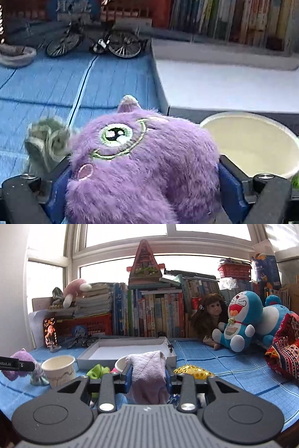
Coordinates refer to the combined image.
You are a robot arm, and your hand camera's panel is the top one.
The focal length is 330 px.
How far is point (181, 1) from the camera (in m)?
0.63
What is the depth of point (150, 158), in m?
0.12
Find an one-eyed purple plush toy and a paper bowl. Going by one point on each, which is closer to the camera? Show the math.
One-eyed purple plush toy: at (138, 174), depth ≈ 11.9 cm
Paper bowl: at (257, 145), depth ≈ 23.4 cm
Compare the depths: 11.9 < 23.4
Closer to the camera: one-eyed purple plush toy
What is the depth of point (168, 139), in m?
0.13
